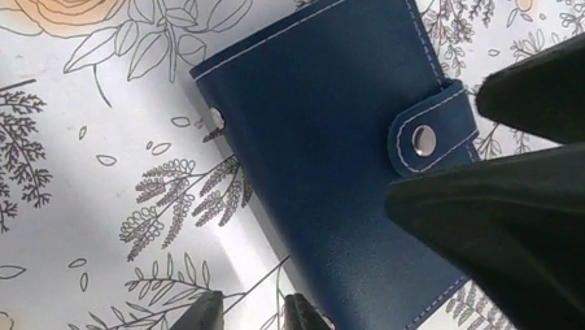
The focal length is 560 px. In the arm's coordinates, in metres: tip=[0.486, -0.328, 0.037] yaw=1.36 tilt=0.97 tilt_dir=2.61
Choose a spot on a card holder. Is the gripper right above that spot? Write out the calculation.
Card holder: pixel (345, 113)
Going straight down, the gripper lands at: (220, 293)
Error right in the image ≈ 0.030 m
Error up in the image ≈ 0.054 m
Image right, in the arm's axes = (cos(yaw), sin(yaw)) = (cos(1.36), sin(1.36)) = (0.209, 0.978)
Image up, in the arm's axes = (-sin(yaw), cos(yaw)) = (-0.978, 0.209)
Move = error right * image right + error up * image up = 0.030 * (0.209, 0.978) + 0.054 * (-0.978, 0.209) = (-0.047, 0.041) m
Goal = tip + move = (0.486, -0.328) + (-0.047, 0.041) = (0.439, -0.287) m
Length of the move = sqrt((-0.047)^2 + 0.041^2) = 0.062 m
Lined up (within 0.02 m)? 0.062 >= 0.02, so no
